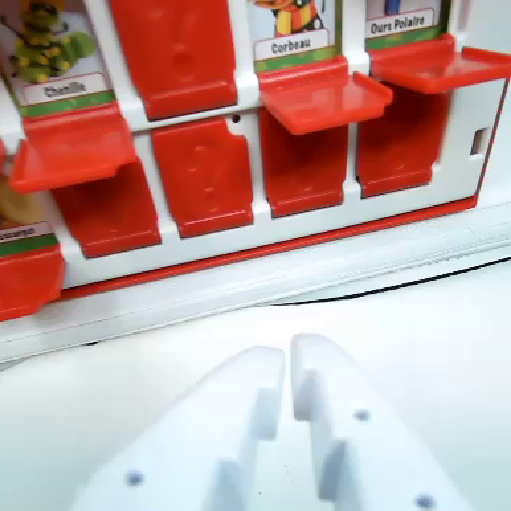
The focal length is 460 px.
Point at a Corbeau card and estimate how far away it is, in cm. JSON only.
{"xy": [294, 37], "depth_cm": 12.7}
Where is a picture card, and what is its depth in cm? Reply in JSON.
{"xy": [12, 217], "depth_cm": 14.4}
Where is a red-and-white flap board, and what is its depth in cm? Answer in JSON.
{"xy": [249, 252], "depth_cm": 16.7}
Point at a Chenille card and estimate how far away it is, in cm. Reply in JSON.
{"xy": [50, 50], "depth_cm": 11.5}
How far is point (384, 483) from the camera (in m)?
0.06
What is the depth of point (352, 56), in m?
0.13
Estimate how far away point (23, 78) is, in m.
0.12
